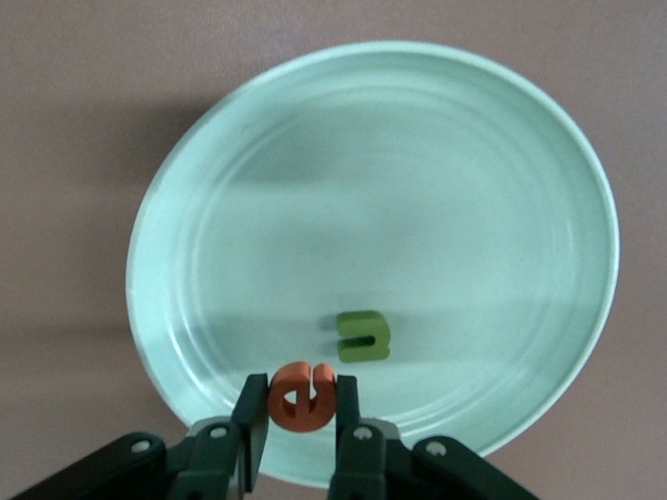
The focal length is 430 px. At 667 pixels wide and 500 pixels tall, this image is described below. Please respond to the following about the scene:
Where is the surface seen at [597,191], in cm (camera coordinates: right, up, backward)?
(10.3, 2.3, -16.6)

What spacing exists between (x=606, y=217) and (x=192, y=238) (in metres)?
0.166

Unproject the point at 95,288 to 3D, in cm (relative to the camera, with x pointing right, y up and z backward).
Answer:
(-10.6, -1.7, -19.1)

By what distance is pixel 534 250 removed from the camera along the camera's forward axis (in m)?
0.192

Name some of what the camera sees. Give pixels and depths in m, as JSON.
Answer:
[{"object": "green plate", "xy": [418, 177], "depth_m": 0.179}]

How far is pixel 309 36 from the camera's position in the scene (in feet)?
0.526

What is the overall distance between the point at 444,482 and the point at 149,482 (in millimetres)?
71

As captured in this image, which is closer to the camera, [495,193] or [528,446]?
[495,193]

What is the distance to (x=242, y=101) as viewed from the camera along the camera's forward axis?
0.466 ft

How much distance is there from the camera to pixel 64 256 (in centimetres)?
18.5

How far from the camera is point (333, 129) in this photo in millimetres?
167

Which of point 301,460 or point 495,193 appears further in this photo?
point 301,460

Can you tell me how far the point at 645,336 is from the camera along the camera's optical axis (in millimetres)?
221

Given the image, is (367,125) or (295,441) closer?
(367,125)

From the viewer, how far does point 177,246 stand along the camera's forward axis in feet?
0.557

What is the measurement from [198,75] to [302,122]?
0.144ft

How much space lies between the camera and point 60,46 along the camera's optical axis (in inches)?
6.13
